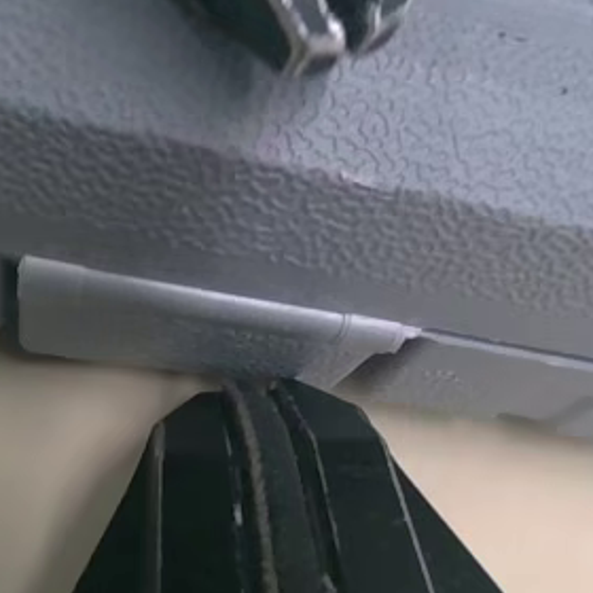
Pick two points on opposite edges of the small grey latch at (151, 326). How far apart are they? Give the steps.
True size ≈ 3.6 cm
Edges: (18, 302), (359, 364)
Apparent size = √((359 − 18)² + (364 − 302)²) = 347 px
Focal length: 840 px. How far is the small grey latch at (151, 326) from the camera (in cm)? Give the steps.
Distance from the camera = focal length × true size ÷ apparent size = 840 × 3.6 ÷ 347 = 8.7 cm
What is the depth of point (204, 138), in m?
0.067
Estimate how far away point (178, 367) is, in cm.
9.3
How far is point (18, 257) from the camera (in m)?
0.079
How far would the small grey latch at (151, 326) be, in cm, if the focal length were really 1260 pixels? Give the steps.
Distance from the camera = focal length × true size ÷ apparent size = 1260 × 3.6 ÷ 347 = 13.1 cm
